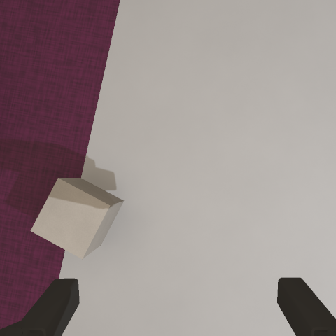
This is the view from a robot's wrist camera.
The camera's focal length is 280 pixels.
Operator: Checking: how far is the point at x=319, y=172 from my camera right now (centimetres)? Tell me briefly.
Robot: Looks like 21.9cm.
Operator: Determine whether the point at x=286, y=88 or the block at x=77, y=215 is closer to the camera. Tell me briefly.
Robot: The nearer one is the block at x=77, y=215.
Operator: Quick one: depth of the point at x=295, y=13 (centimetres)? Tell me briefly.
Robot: It's about 22.5cm away.
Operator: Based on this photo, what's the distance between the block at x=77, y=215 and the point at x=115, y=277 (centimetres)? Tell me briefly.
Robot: Approximately 7.0cm.
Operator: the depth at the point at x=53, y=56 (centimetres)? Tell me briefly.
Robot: Looks like 23.9cm.
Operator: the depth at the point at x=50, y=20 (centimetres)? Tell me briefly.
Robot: The camera is 24.0cm from the point at x=50, y=20.
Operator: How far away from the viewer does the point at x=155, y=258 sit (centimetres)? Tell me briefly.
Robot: It's 22.7cm away.
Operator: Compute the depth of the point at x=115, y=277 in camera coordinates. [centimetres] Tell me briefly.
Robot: Approximately 22.8cm.
